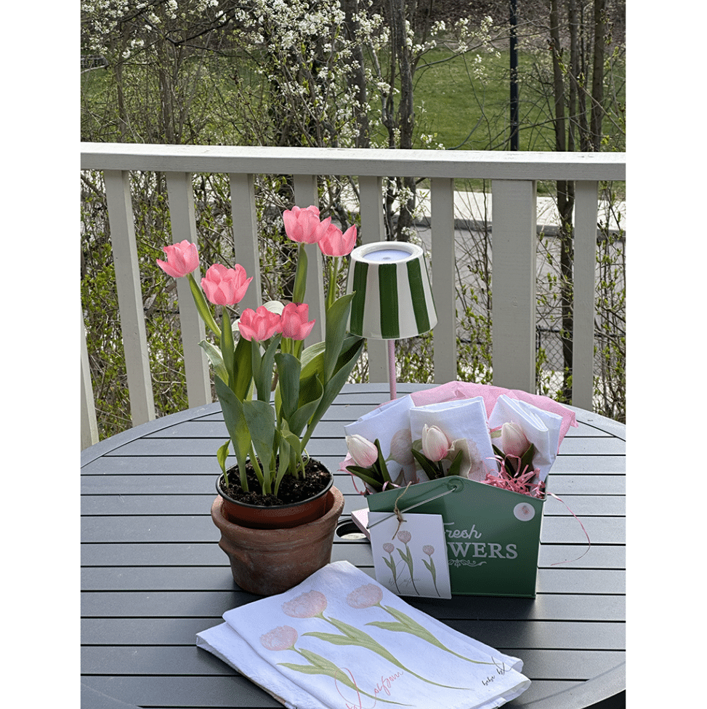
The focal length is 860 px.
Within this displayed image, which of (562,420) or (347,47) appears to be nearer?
(562,420)

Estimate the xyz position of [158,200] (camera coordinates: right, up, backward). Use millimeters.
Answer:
(-895, 708, -3941)

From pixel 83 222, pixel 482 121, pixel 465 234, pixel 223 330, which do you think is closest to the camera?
pixel 223 330

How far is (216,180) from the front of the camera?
392 centimetres

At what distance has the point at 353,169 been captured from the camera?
188 cm

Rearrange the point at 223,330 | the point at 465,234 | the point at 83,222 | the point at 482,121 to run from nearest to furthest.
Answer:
the point at 223,330 → the point at 83,222 → the point at 482,121 → the point at 465,234

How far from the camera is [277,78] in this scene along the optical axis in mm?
4129

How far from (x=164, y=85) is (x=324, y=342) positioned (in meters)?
3.59

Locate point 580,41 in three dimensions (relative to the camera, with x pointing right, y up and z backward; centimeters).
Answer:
(104, 143, -392)

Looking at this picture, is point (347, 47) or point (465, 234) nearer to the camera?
point (347, 47)

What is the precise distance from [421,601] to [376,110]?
3701 mm

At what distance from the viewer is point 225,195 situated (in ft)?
13.1

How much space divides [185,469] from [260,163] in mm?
795

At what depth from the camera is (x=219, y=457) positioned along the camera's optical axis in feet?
3.37

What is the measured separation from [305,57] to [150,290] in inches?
53.2

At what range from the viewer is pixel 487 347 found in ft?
12.1

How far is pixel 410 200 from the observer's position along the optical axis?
13.5 ft

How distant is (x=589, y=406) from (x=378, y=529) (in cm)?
124

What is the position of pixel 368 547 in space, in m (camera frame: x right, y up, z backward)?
(0.02, -0.26, -1.18)

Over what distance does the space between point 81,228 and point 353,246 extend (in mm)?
3181

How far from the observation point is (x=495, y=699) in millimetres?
888

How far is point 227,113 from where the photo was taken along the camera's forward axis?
14.1ft
